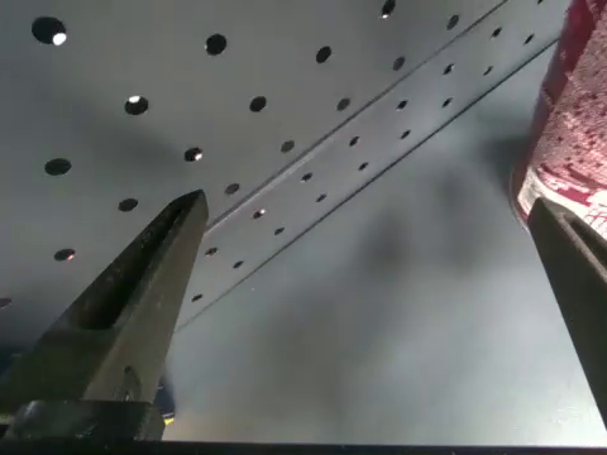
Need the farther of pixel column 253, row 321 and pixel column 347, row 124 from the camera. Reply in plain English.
Pixel column 253, row 321 is farther.
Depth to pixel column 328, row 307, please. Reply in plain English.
Estimated at 0.184 meters.
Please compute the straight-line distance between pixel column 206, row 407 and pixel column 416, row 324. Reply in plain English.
Best guess: 0.098 meters.
